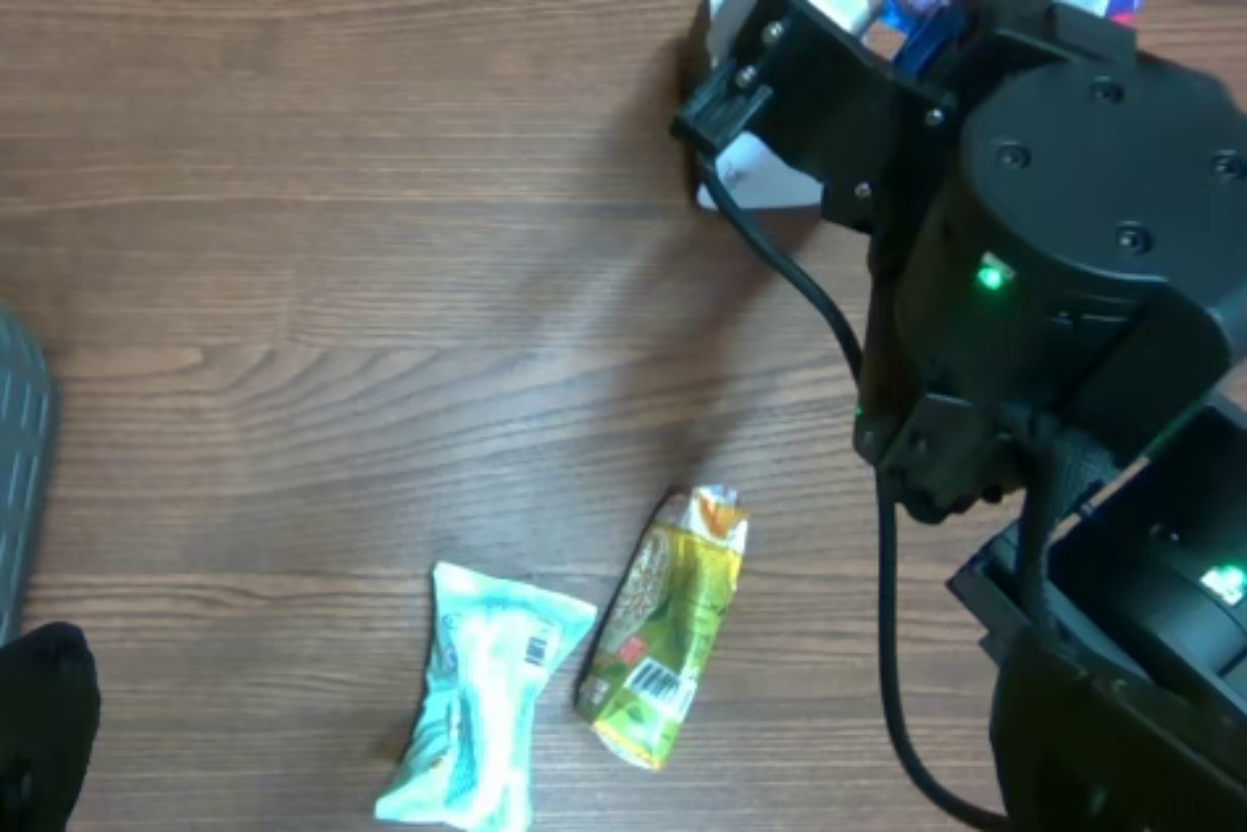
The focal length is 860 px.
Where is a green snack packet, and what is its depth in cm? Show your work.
Pixel: (640, 683)
Edge pixels: (613, 749), (718, 488)
Span in the image = √((718 - 613)² + (749 - 488)²) = 281 px
Actual span ≈ 13.5 cm
Distance = focal length · actual span / span in the image = 860 · 13.5 / 281 = 41.3 cm
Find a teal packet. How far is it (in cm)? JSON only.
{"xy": [511, 627], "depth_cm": 43.2}
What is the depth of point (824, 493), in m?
0.49
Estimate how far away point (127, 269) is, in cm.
48.3
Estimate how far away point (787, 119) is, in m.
0.28
